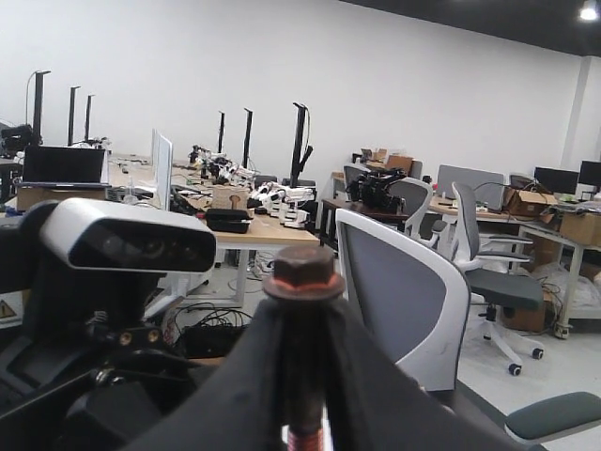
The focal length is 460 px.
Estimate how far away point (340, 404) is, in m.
0.088
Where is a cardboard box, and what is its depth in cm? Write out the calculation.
Pixel: (529, 204)
Opposite edges: (527, 216), (531, 191)
Apparent size = sqrt((531 - 527)**2 + (216 - 191)**2) = 25 px
Physical size ~ 19.7 cm
Distance = focal length * physical size / apparent size = 460 * 19.7 / 25 = 362.5 cm
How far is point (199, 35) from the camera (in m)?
4.461
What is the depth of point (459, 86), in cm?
547.6
